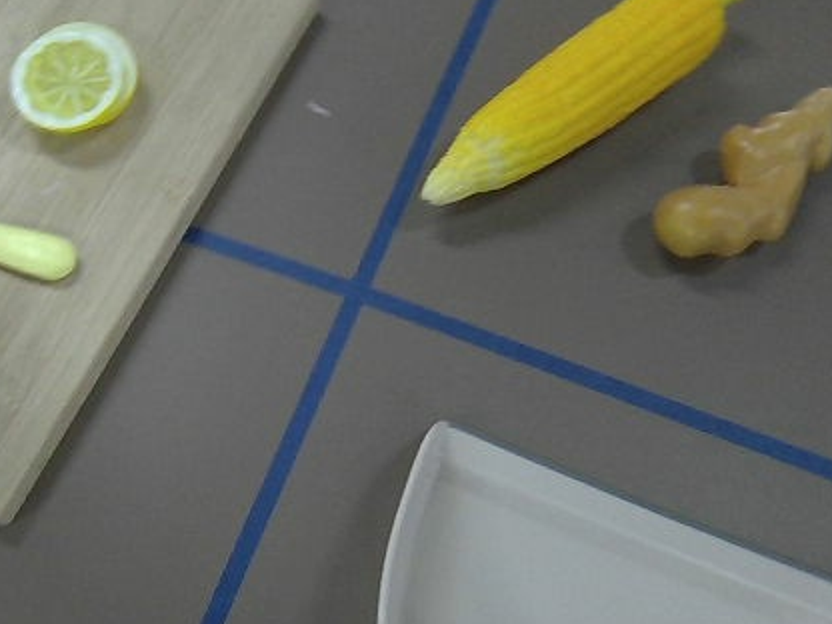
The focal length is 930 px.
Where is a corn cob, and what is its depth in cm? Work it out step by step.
Location: (659, 35)
Edge pixels: (558, 48), (612, 125)
Size in pixels = sqrt((612 - 558)**2 + (125 - 48)**2) = 94 px
Real size ~ 4.7 cm
Distance = focal length * real size / size in pixels = 930 * 4.7 / 94 = 46.5 cm
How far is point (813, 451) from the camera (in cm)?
44.7
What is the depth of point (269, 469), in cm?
44.8
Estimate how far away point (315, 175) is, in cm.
49.7
